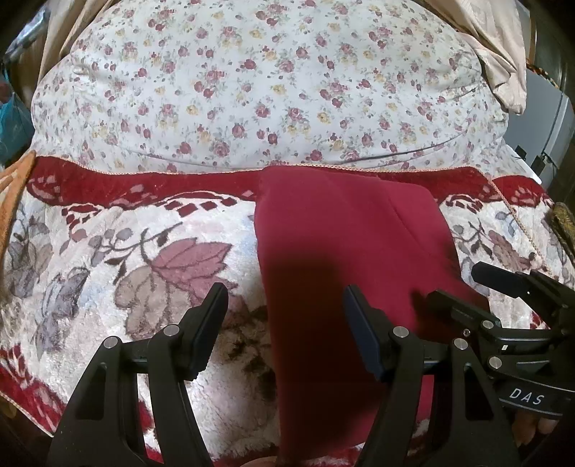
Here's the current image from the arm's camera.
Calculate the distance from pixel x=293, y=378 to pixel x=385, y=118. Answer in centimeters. 50.3
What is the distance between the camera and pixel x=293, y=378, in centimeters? 11.0
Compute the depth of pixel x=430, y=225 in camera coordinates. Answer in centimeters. 18.3
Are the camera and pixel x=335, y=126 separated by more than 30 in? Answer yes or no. no
